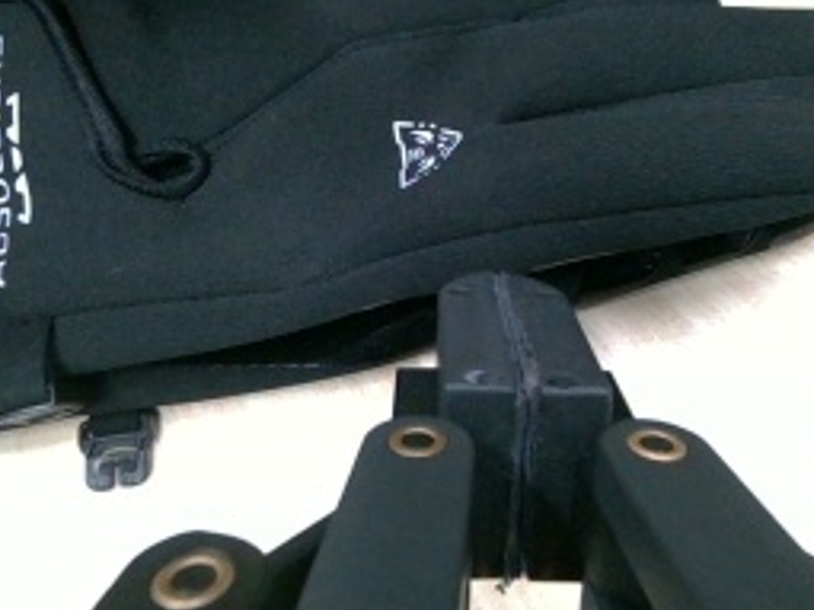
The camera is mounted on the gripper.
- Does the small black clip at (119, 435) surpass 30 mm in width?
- Nope
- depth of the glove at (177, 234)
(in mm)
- 134 mm
